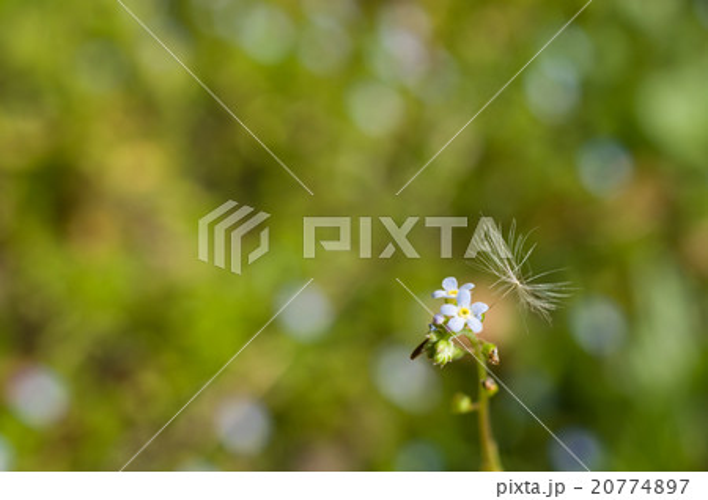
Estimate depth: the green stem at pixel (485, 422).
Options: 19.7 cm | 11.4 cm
11.4 cm
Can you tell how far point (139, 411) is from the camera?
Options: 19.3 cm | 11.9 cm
19.3 cm
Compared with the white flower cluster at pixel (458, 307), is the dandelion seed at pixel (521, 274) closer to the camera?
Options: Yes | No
No
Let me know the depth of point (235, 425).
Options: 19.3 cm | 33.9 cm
19.3 cm
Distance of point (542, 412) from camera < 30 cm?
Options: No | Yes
Yes
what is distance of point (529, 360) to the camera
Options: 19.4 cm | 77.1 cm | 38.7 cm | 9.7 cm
19.4 cm
